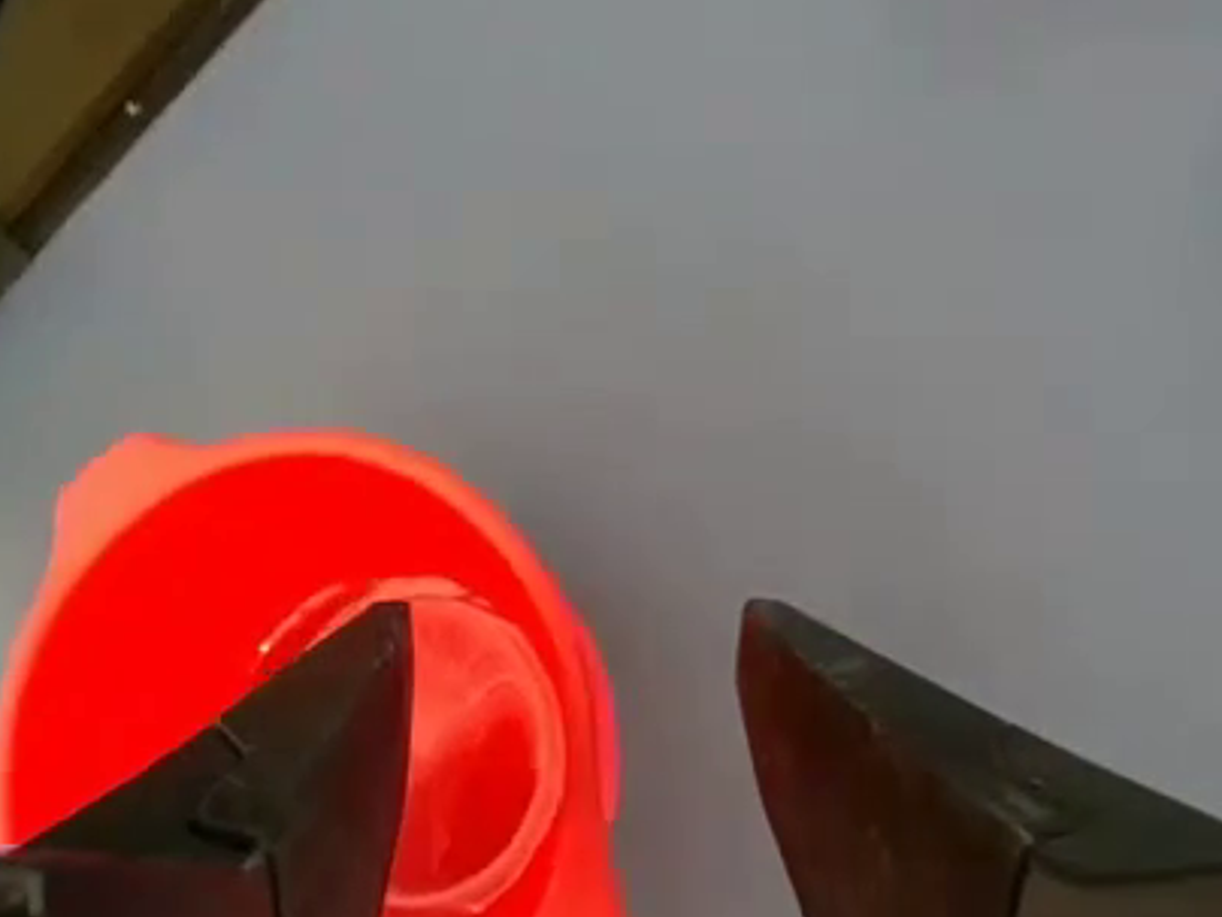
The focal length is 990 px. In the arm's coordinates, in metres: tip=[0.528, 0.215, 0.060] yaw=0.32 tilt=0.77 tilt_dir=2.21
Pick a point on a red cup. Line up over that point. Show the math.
Red cup: at (231, 543)
Where the gripper would land: (663, 716)
Gap right in the image ≈ -0.053 m
Gap up in the image ≈ 0.020 m
Image right, in the arm's axes = (cos(yaw), sin(yaw)) = (cos(0.32), sin(0.32)) = (0.949, 0.315)
Image up, in the arm's axes = (-sin(yaw), cos(yaw)) = (-0.315, 0.949)
Move = gap right · image right + gap up · image up = -0.053 · (0.949, 0.315) + 0.020 · (-0.315, 0.949) = (-0.057, 0.002) m
New position = tip + move = (0.528, 0.215) + (-0.057, 0.002) = (0.471, 0.217) m
Length of the move = √((-0.057)² + 0.002²) = 0.057 m
Lined up before the move (within 0.02 m)? 0.057 ≥ 0.02, so no
